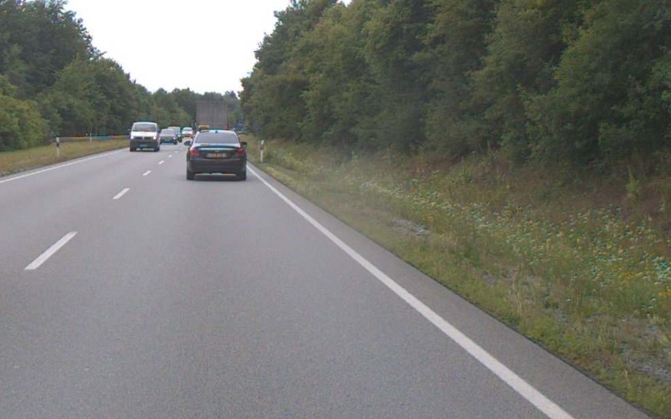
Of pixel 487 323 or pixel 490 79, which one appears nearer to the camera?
pixel 487 323

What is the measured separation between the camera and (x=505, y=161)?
2725cm

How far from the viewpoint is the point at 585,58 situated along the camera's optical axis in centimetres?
1978

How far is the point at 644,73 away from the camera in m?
19.2

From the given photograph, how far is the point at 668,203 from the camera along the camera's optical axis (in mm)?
17143

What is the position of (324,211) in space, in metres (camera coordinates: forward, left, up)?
(21.04, 0.21, -0.04)

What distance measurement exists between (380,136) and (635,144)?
81.6ft

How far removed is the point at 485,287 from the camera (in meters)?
10.7

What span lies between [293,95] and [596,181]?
4870cm

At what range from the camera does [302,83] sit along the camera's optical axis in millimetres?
68753

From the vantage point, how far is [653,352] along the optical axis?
814cm

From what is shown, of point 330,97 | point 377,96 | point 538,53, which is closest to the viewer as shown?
point 538,53

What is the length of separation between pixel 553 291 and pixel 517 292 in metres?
0.48

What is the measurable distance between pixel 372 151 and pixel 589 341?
121 feet

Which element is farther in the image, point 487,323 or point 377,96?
point 377,96

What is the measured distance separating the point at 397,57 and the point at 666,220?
2071 centimetres

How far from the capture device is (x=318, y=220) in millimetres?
18929

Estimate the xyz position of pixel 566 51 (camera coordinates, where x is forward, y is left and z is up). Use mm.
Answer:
(20960, -4313, 2832)

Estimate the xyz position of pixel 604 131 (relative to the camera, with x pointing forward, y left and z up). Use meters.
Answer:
(19.22, -4.56, 1.29)

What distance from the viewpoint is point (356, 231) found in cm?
1712

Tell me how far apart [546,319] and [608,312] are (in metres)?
1.75

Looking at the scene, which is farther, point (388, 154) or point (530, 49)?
point (388, 154)

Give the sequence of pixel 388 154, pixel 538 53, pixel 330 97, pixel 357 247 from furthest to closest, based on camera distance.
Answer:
1. pixel 330 97
2. pixel 388 154
3. pixel 538 53
4. pixel 357 247
